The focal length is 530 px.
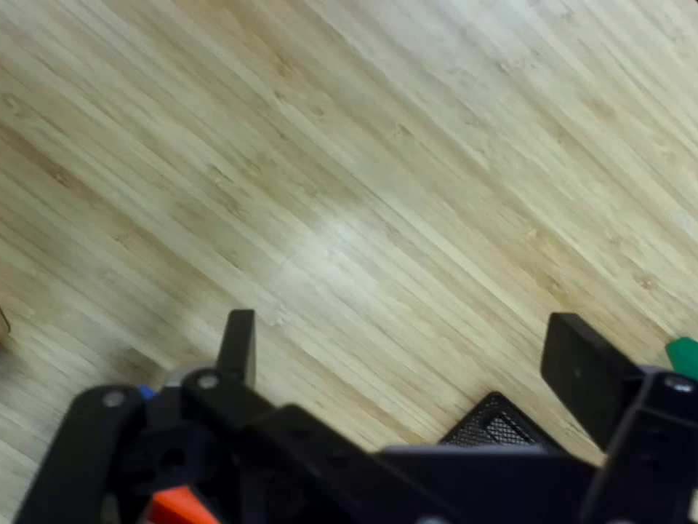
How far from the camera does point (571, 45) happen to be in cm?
31.4

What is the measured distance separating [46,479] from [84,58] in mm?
259

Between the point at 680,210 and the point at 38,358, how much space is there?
0.40 meters

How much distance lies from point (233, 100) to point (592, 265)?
9.47 inches

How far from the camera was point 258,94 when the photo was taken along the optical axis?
11.57 inches

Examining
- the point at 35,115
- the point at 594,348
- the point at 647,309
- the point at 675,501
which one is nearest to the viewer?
the point at 675,501

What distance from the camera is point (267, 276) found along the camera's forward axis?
0.32 metres

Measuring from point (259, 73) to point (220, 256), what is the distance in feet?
0.35

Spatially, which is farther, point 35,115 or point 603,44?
point 603,44

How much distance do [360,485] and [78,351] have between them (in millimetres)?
289

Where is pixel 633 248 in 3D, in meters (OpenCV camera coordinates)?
(0.177, -0.008, 0.349)

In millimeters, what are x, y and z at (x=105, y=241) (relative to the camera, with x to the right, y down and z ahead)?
(-141, -12, 300)

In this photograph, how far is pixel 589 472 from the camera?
0.09 m

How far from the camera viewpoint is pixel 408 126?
0.31m

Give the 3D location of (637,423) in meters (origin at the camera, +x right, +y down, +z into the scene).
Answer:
(0.051, 0.029, 0.099)

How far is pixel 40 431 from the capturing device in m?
0.32

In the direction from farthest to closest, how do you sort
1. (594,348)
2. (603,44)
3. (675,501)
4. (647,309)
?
(647,309) > (603,44) > (594,348) > (675,501)

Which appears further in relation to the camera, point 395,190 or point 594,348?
point 395,190

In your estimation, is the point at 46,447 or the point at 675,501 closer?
the point at 675,501

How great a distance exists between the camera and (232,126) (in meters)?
0.30

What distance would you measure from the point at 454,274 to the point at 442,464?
0.25 metres

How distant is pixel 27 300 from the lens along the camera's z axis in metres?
0.30

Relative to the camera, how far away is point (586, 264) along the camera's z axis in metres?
0.35
